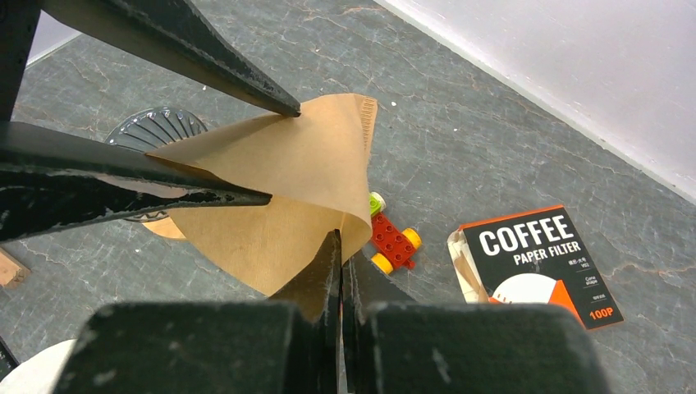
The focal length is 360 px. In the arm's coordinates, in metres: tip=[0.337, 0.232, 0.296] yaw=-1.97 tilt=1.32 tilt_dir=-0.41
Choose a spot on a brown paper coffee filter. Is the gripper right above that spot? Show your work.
Brown paper coffee filter: at (293, 158)
Where the gripper would land: (342, 238)
Error right in the picture ≈ -0.017 m
Error up in the picture ≈ 0.015 m
Picture right, in the arm's axes = (cos(yaw), sin(yaw)) = (cos(-1.97), sin(-1.97)) = (-0.389, -0.921)
Picture up, in the arm's axes = (-sin(yaw), cos(yaw)) = (0.921, -0.389)
Move = error right · picture right + error up · picture up = -0.017 · (-0.389, -0.921) + 0.015 · (0.921, -0.389) = (0.020, 0.010) m
Goal = tip + move = (0.337, 0.232) + (0.020, 0.010) = (0.357, 0.242) m
Distance to move = √(0.020² + 0.010²) = 0.022 m
Lined up (within 0.02 m)? 0.022 ≥ 0.02, so no
